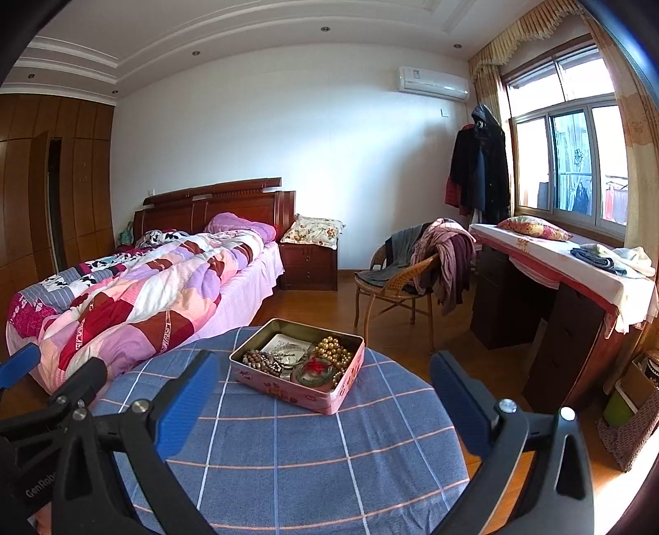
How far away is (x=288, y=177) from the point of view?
241.6 centimetres

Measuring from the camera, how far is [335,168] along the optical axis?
7.777 feet

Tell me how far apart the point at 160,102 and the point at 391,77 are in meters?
2.82

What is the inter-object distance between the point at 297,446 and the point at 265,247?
6.210 feet

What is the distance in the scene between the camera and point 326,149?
2.31m

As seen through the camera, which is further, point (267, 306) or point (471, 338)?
point (267, 306)

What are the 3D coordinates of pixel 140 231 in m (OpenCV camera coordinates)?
(-2.188, -0.601, 2.434)

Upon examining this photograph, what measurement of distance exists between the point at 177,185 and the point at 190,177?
0.663 feet

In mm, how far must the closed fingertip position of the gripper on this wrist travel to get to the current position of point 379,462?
232

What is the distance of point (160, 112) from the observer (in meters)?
2.16

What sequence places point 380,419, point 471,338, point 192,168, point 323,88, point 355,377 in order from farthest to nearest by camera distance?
point 192,168 > point 323,88 > point 471,338 > point 355,377 > point 380,419

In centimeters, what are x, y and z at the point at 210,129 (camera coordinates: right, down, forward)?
(-124.8, -169.8, 226.1)

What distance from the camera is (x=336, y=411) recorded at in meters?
0.34

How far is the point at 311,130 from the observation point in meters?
2.25

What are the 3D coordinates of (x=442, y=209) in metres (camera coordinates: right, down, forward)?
(1.311, -0.779, 2.432)

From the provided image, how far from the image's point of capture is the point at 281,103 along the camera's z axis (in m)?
2.16

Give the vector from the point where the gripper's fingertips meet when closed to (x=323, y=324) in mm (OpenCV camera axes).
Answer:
(12, 273, 1685)

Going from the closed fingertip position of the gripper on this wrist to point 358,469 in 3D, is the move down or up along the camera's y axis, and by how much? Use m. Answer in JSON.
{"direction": "down", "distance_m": 0.191}

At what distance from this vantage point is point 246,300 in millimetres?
1449

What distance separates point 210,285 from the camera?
1037 millimetres

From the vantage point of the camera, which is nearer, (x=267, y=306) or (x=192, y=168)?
(x=267, y=306)

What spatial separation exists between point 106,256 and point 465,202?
4.34 meters

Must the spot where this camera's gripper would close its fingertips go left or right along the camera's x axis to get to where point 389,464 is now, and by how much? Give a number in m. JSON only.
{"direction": "right", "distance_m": 0.082}

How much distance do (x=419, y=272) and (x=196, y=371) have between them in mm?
1171

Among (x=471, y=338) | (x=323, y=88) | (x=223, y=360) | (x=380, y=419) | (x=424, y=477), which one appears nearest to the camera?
(x=424, y=477)

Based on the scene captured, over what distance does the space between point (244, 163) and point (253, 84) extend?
97.8 cm
